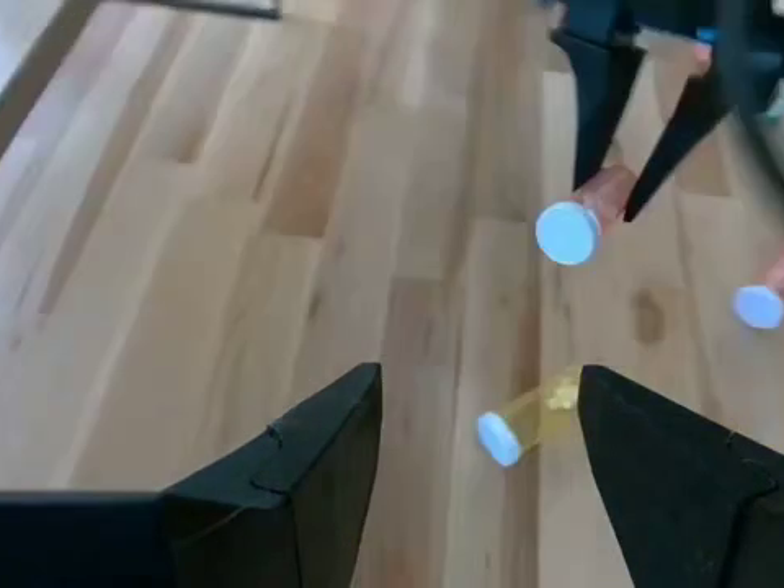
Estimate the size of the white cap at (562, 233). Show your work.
Physical size ~ 2.8 cm
Edges: (536, 233), (600, 233)
Size in pixels = 600 - 536 = 64 px
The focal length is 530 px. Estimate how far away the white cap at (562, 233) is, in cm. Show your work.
Distance = focal length * physical size / size in pixels = 530 * 2.8 / 64 = 23.2 cm
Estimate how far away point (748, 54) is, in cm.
21.4
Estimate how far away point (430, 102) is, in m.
0.373
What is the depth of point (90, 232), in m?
0.303
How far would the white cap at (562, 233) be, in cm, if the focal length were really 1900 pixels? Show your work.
Distance = focal length * physical size / size in pixels = 1900 * 2.8 / 64 = 83.1 cm
